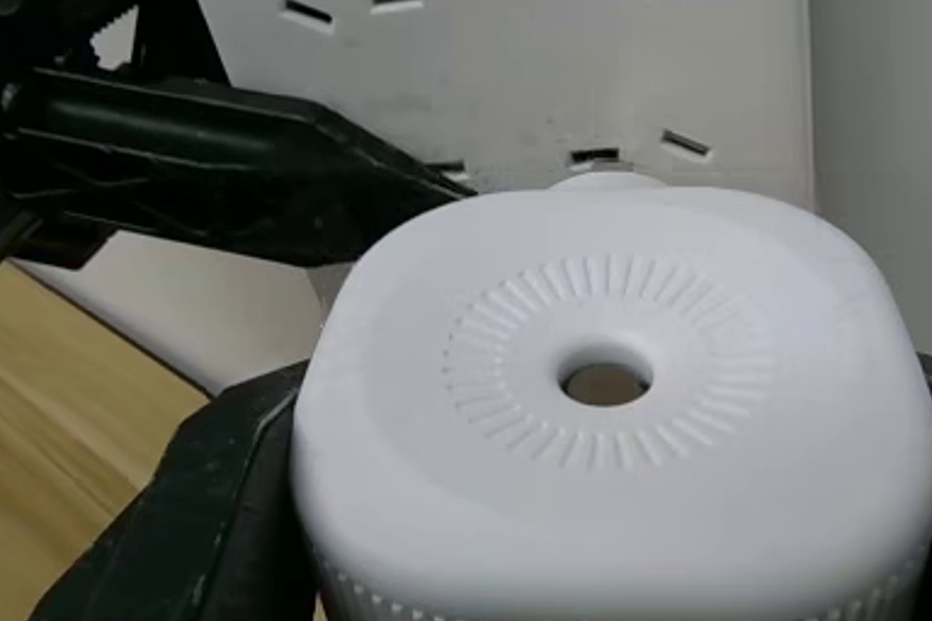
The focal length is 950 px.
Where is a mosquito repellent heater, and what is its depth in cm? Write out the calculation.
Position in the image: (620, 517)
Endpoints: (293, 495), (930, 537)
Apparent span = √((930 − 293)² + (537 − 495)²) = 638 px
Real span ≈ 5.0 cm
Distance = focal length × real span ÷ apparent span = 950 × 5.0 ÷ 638 = 7.4 cm
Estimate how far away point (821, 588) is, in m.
0.067
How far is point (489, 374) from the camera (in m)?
0.084
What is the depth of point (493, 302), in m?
0.093
